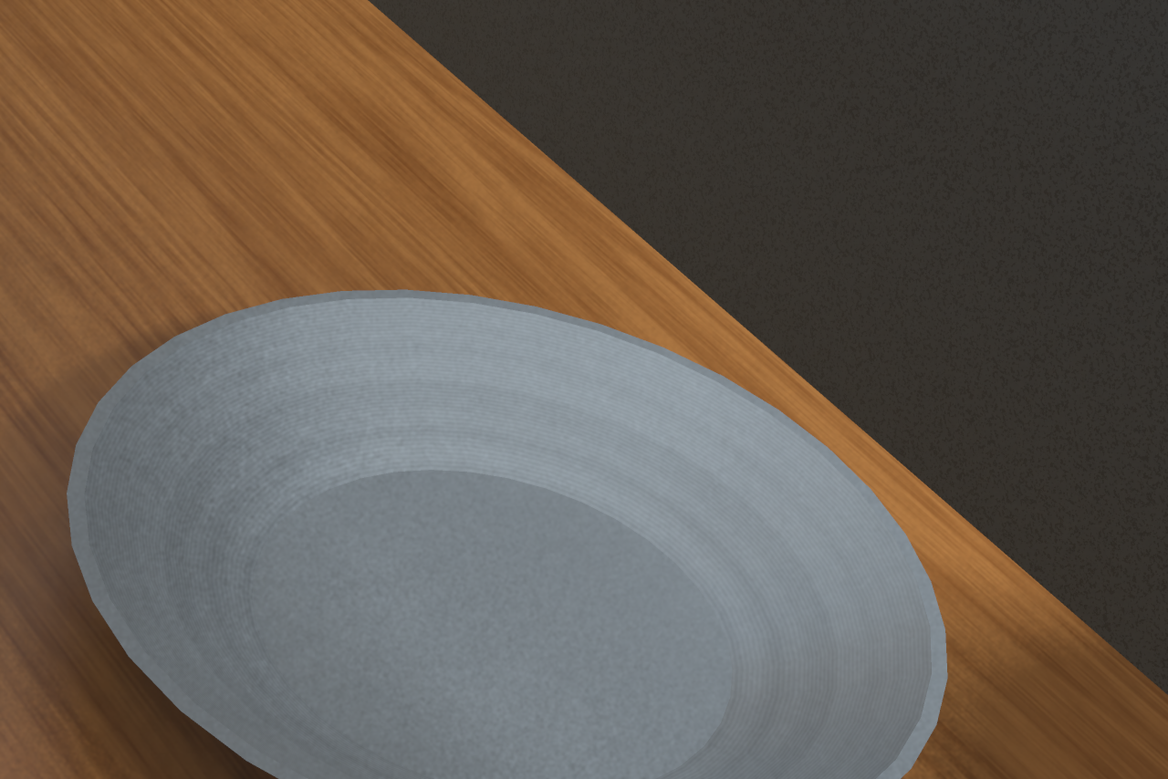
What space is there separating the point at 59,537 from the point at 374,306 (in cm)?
8.5

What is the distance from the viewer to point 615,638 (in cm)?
43.8

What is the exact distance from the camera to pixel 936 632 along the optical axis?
43.1 cm

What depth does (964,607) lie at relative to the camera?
48.2 centimetres

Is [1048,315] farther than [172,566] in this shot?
Yes

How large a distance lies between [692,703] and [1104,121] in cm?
42.2

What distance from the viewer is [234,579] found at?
0.422 m

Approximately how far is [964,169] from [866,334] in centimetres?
8.4

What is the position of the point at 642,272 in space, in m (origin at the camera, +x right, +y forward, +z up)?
(0.014, 0.563, 0.028)

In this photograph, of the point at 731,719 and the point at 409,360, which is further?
the point at 409,360

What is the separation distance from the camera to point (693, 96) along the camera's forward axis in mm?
947

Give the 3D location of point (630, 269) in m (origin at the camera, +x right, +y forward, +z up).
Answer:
(0.011, 0.562, 0.029)

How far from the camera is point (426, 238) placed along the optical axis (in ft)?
1.805

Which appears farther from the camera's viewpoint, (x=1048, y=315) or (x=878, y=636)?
(x=1048, y=315)

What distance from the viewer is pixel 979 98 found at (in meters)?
0.831

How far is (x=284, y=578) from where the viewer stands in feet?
1.406

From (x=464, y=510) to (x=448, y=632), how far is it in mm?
38

